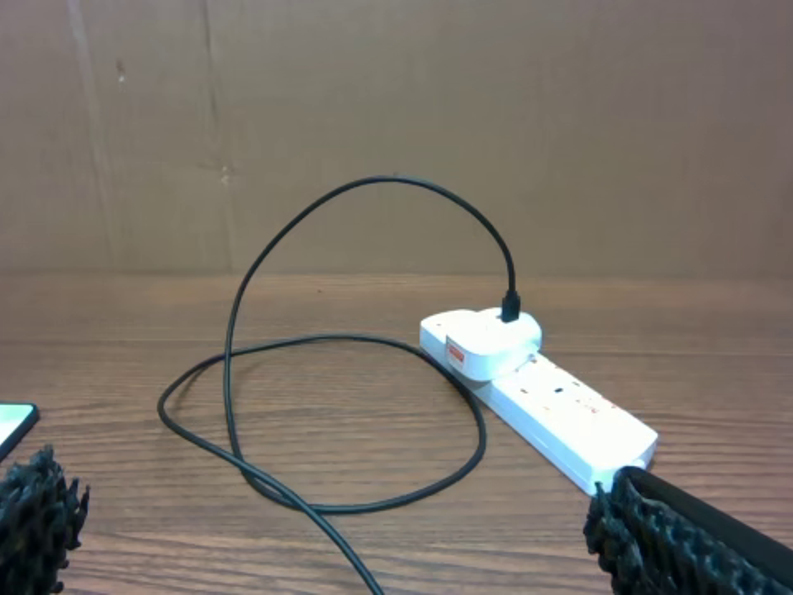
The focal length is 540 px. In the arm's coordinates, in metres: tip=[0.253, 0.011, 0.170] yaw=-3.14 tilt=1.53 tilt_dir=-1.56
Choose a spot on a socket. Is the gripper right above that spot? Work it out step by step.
Socket: pixel (542, 389)
Where the gripper would land: below the picture
Error right in the picture ~ 0.130 m
Error up in the picture ~ 0.239 m
Picture right, in the arm's axes = (cos(yaw), sin(yaw)) = (cos(-3.14), sin(-3.14)) = (-1.000, -0.002)
Picture up, in the arm's axes = (-sin(yaw), cos(yaw)) = (0.002, -1.000)
Move = error right * picture right + error up * picture up = 0.130 * (-1.000, -0.002) + 0.239 * (0.002, -1.000) = (-0.130, -0.239) m
Goal = tip + move = (0.253, 0.011) + (-0.130, -0.239) = (0.123, -0.228) m
Length of the move = sqrt((-0.130)**2 + (-0.239)**2) = 0.272 m
Lined up (within 0.02 m)? 0.272 >= 0.02, so no
